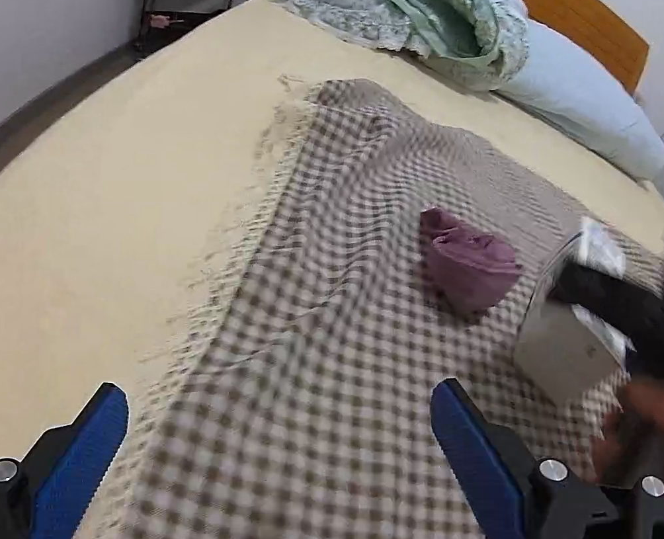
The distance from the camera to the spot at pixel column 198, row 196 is 30.0 cm.
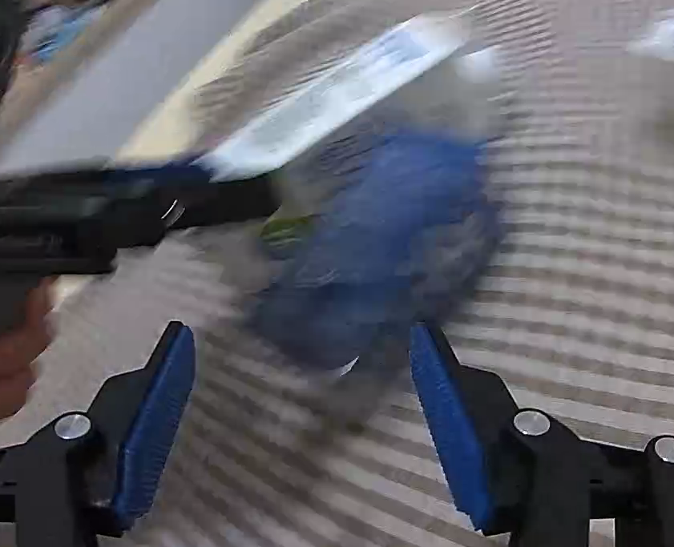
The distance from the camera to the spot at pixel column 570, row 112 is 29.0 cm.
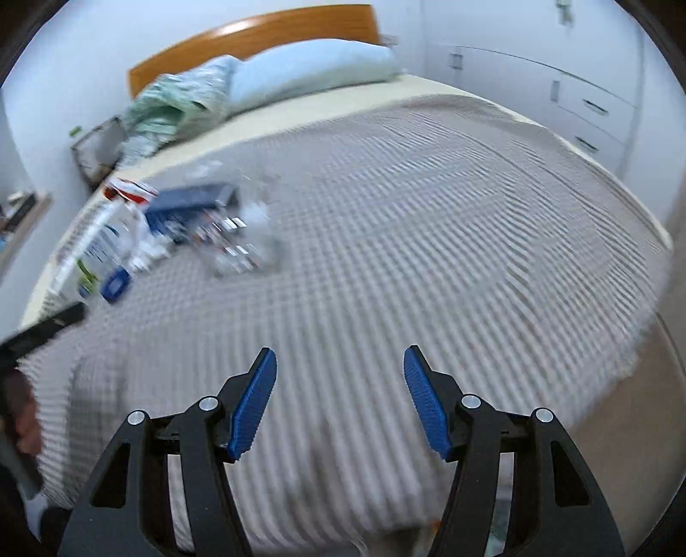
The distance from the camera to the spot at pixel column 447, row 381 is 8.9 cm.
